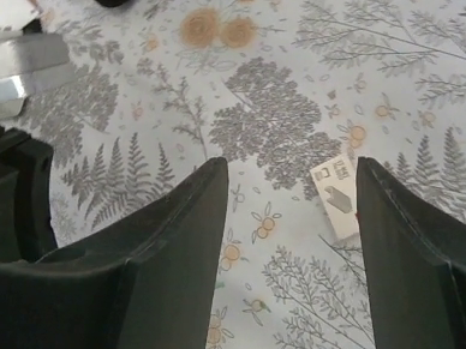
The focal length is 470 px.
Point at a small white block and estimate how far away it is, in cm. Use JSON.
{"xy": [333, 181], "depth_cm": 33.1}
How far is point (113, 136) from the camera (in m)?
0.428
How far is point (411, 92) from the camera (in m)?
0.344
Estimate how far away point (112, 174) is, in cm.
41.8
